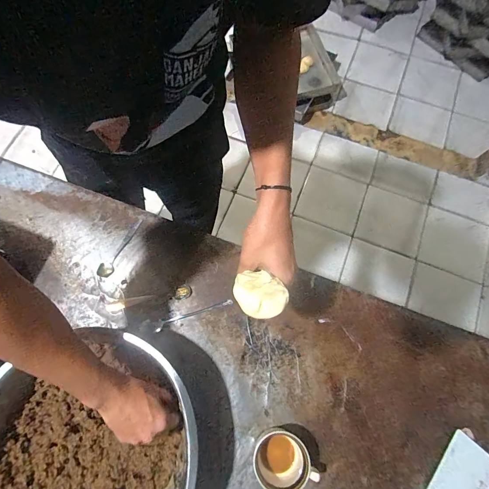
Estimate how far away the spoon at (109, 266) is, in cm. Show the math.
Edges: (143, 221), (96, 274)
True span parallel to the image plane ≈ 15.2 cm
Span in pixels = √((143 − 96)² + (274 − 221)²) = 71 px
Focal length ≈ 310 px
Depth = focal length × true span / span in pixels = 310 × 15.2 / 71 = 66.4 cm
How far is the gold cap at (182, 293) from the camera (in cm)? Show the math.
Edges: (173, 292), (192, 292)
True span parallel to the image plane ≈ 3.9 cm
Span in pixels = 192 − 173 = 19 px
Depth = focal length × true span / span in pixels = 310 × 3.9 / 19 = 63.6 cm
